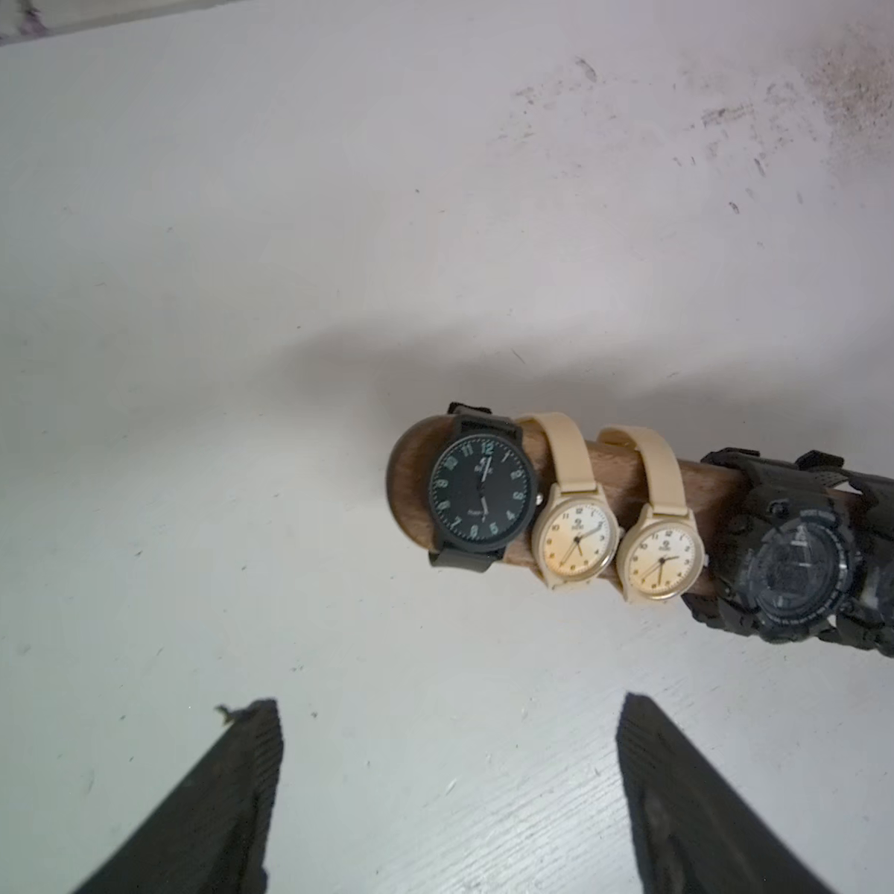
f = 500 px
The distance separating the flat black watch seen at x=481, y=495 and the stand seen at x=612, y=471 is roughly 5.3cm.
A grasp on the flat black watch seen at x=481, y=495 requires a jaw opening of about 4.0cm.
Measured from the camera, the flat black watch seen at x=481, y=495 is 17.7cm away.
